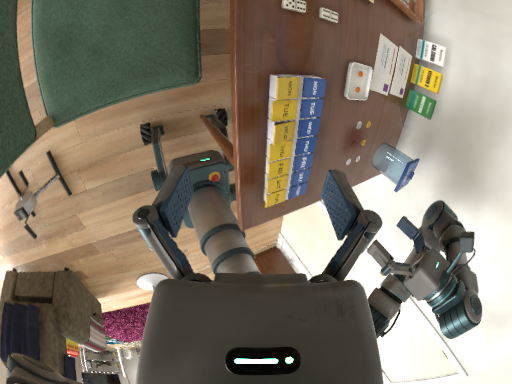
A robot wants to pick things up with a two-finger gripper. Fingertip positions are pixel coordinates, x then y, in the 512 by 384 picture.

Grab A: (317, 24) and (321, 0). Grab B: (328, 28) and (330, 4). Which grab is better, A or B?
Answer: B

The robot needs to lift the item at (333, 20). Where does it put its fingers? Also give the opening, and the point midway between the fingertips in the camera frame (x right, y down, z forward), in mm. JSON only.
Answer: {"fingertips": [[326, 25], [328, 5]], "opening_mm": 45, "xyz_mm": [131, -322, 232]}

